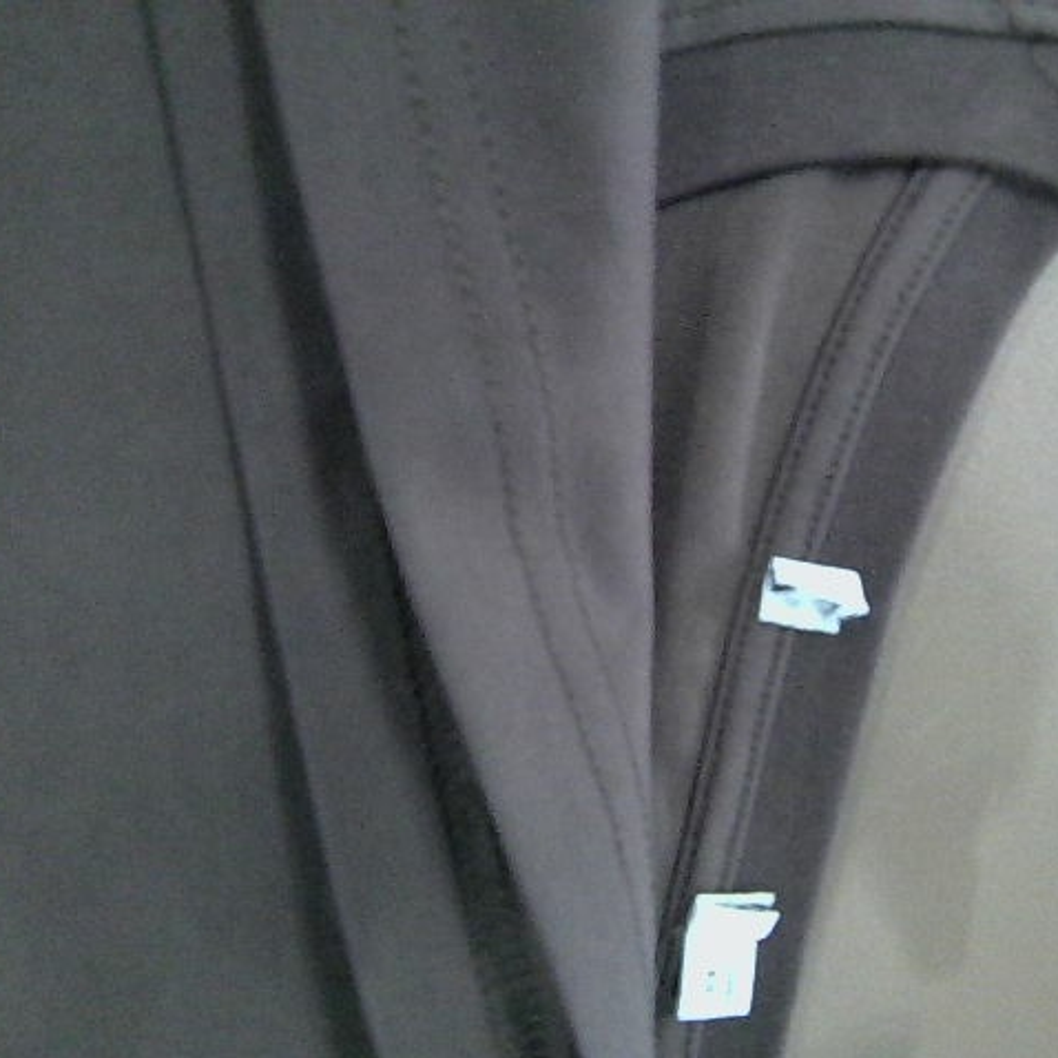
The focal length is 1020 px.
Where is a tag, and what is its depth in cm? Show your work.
Pixel: (724, 930)
Edge pixels: (722, 1017), (735, 896)
Size in pixels = √((735 - 722)² + (1017 - 896)²) = 122 px
True size ≈ 1.9 cm
Distance = focal length × true size / size in pixels = 1020 × 1.9 / 122 = 15.9 cm
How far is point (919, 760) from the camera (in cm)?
15.4
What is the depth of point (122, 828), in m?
0.13
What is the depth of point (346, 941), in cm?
13.7
